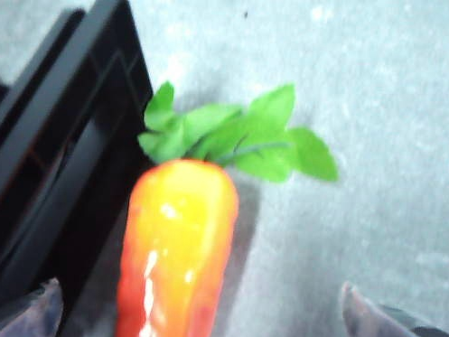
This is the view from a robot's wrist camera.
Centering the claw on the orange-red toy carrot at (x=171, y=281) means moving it 1 cm left and 0 cm up.
